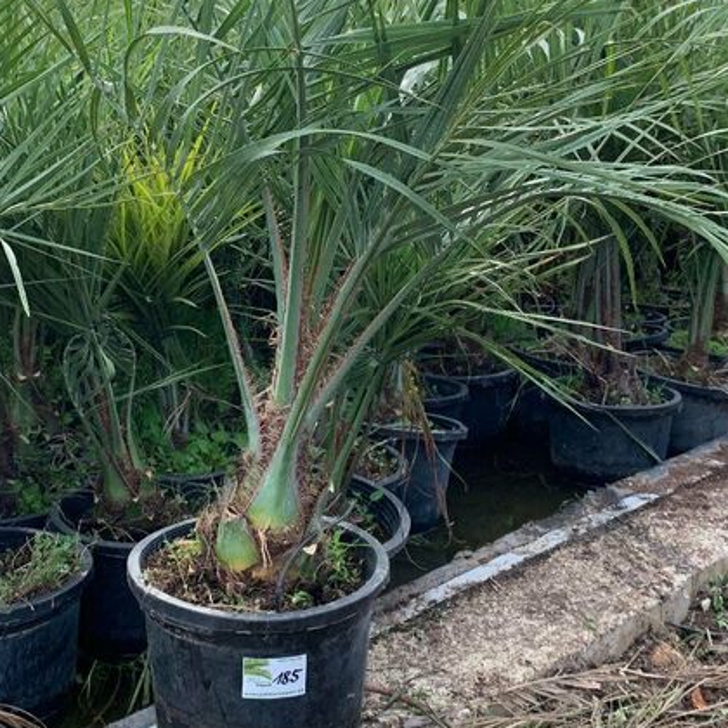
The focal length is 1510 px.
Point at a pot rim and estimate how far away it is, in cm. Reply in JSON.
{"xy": [252, 617], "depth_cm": 199.5}
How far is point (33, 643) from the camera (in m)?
2.292
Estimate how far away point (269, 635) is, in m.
2.003
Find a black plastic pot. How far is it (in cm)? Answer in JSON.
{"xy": [257, 692], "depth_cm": 201.5}
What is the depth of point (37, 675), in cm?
231.0
